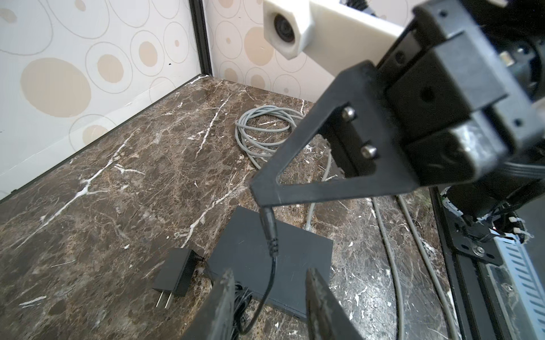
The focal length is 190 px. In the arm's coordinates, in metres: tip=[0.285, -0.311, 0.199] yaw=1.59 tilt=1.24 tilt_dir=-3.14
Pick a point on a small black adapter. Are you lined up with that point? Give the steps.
Small black adapter: at (173, 279)
Spot straight below the gripper: (262, 333)
Gap right in the picture ~ -0.112 m
Gap up in the picture ~ 0.048 m
Picture right, in the arm's axes = (cos(yaw), sin(yaw)) = (cos(1.59), sin(1.59)) = (-0.019, 1.000)
Picture up, in the arm's axes = (-sin(yaw), cos(yaw)) = (-1.000, -0.019)
Move = gap right * picture right + gap up * picture up = -0.112 * (-0.019, 1.000) + 0.048 * (-1.000, -0.019) = (-0.046, -0.113) m
Target = tip + move = (0.285, -0.311) + (-0.046, -0.113) = (0.239, -0.424) m
Distance to move = sqrt((-0.046)**2 + (-0.113)**2) = 0.122 m
Lined up (within 0.02 m)? 0.122 >= 0.02, so no
